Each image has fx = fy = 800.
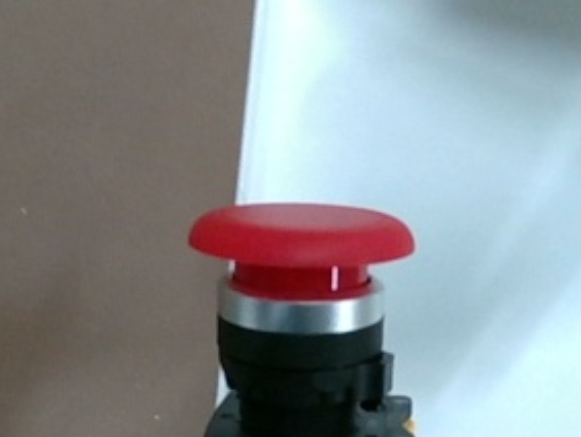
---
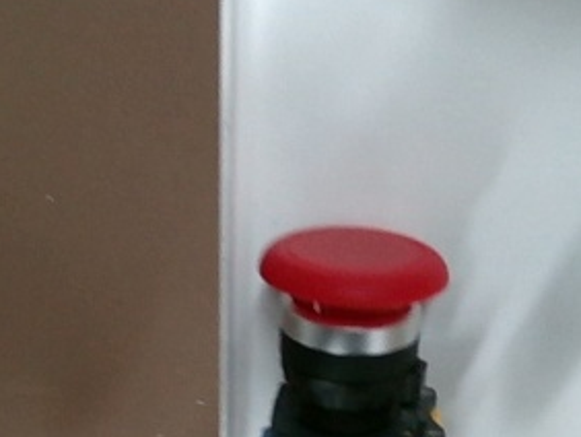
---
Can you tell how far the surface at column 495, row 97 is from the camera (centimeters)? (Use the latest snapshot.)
26.4 cm

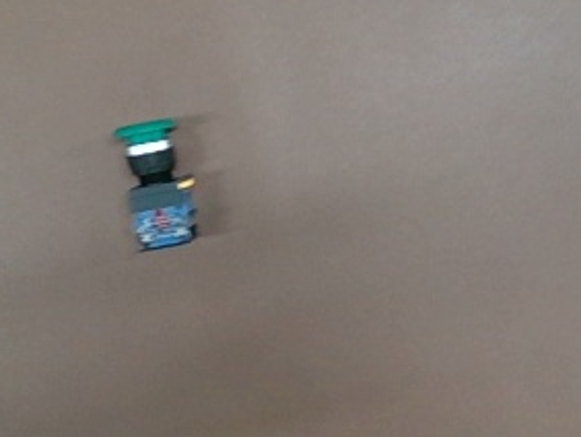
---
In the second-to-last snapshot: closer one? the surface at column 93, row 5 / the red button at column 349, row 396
the red button at column 349, row 396

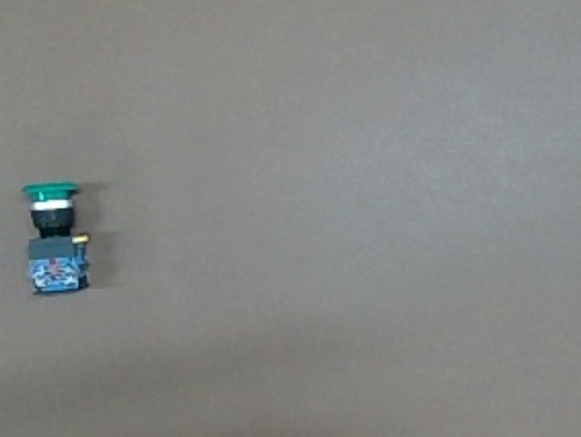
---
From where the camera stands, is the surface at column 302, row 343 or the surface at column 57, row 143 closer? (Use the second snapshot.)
the surface at column 302, row 343

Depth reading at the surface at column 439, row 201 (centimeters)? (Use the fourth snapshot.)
59.0 cm

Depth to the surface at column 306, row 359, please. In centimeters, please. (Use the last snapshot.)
59.3 cm

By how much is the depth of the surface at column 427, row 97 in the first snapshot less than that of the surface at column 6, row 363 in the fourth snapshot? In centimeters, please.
31.2 cm

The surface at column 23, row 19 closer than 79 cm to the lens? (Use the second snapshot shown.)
yep

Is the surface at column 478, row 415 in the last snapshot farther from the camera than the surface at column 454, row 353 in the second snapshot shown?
yep

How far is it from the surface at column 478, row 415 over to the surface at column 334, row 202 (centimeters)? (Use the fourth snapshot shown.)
19.3 cm

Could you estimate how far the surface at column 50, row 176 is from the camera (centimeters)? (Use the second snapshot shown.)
33.3 cm

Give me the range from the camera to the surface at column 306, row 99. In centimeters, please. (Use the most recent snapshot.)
59.7 cm

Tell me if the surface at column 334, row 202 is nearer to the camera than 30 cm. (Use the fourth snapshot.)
nope

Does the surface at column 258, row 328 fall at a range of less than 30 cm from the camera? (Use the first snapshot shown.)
yep

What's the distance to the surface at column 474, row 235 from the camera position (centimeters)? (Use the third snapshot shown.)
51.4 cm

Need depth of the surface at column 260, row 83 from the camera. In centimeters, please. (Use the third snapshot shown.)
51.6 cm

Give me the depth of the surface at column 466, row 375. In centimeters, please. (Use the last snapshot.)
58.5 cm

